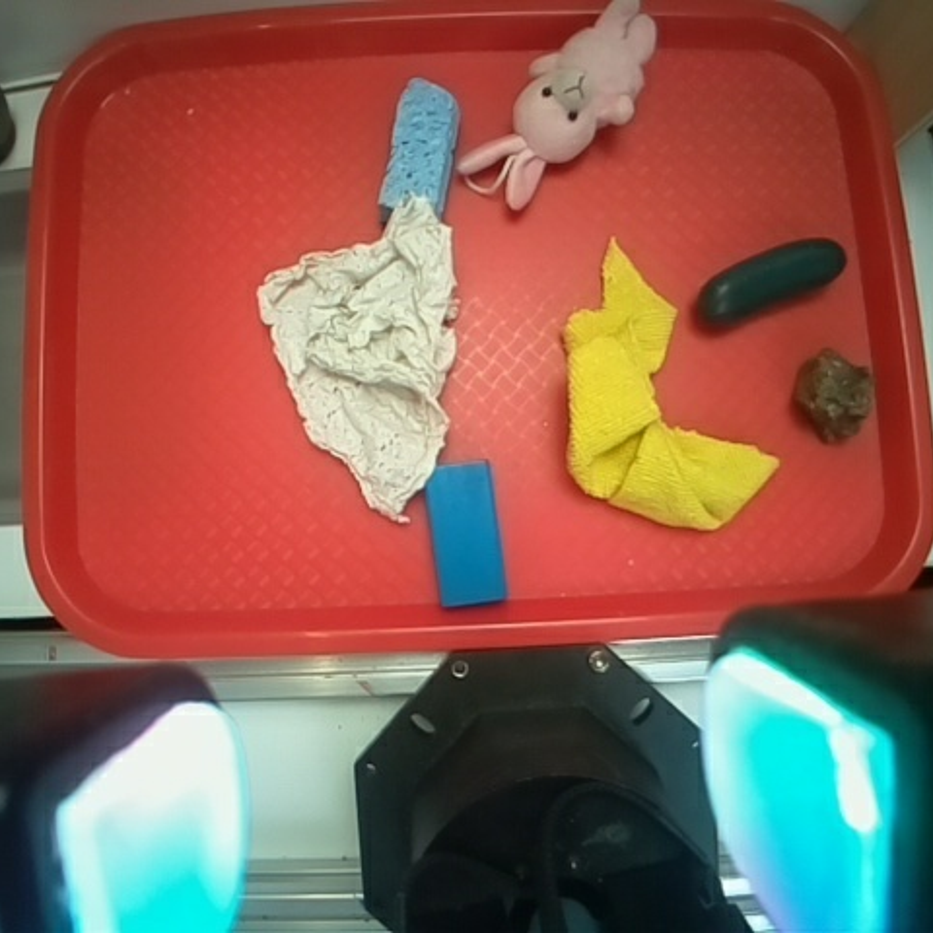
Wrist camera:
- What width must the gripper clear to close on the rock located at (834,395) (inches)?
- Around 1.3 inches.
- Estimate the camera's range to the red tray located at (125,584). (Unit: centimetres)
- Around 29.5 centimetres.
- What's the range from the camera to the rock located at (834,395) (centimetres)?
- Around 27.0 centimetres.
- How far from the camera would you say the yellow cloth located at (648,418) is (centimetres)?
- Around 27.3 centimetres.
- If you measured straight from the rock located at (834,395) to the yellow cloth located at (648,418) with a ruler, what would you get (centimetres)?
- Around 8.2 centimetres.
